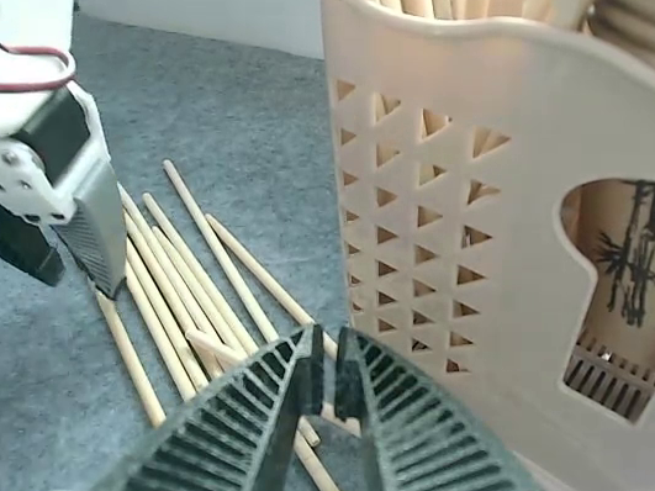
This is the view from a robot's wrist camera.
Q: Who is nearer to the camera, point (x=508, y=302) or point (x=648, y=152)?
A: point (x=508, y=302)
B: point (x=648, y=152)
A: B
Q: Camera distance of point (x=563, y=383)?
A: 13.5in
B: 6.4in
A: B
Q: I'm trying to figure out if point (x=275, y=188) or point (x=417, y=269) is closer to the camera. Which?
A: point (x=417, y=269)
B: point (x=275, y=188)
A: A
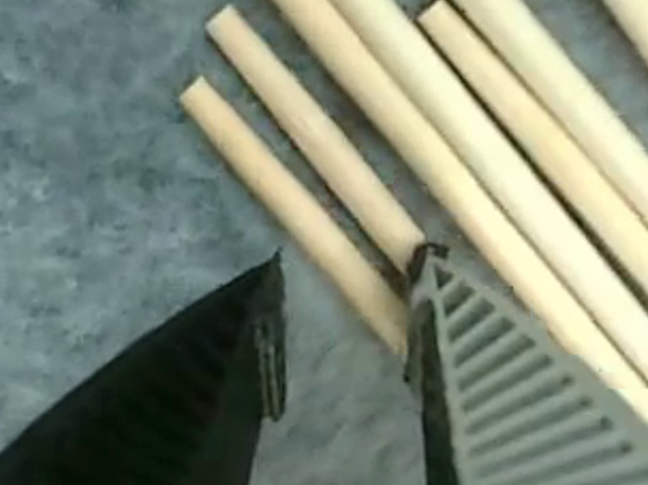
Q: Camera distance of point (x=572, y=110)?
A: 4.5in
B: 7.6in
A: A
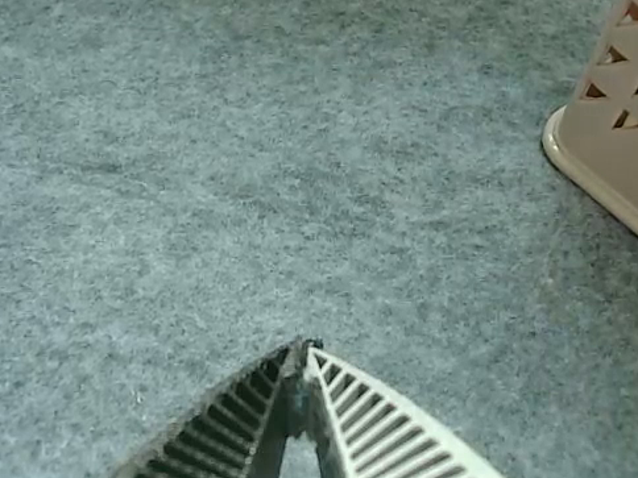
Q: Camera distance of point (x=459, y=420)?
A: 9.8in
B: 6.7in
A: B
